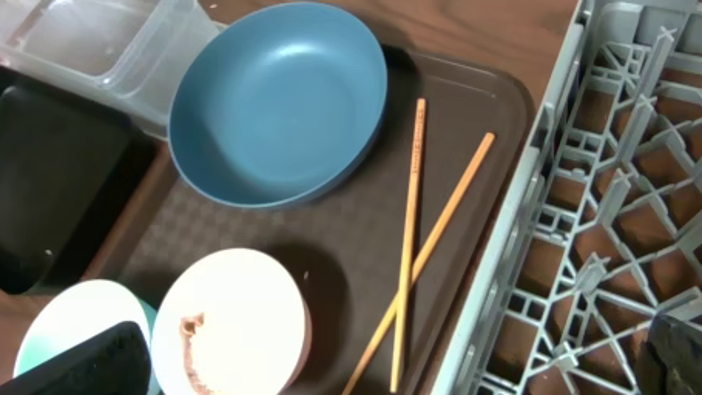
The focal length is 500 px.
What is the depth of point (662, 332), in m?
0.085
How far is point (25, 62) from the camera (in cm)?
49.0
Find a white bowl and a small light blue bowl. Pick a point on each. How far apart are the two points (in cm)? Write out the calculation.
White bowl: at (238, 284), depth ≈ 40.0 cm
Small light blue bowl: at (283, 91), depth ≈ 48.4 cm
Gap across the image ≈ 17.0 cm
Depth gap = 48.4 - 40.0 = 8.4 cm
Total distance = √(gap across the image² + depth gap²) = √(17.0² + 8.4²) = 19.0 cm
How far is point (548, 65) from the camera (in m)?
0.432
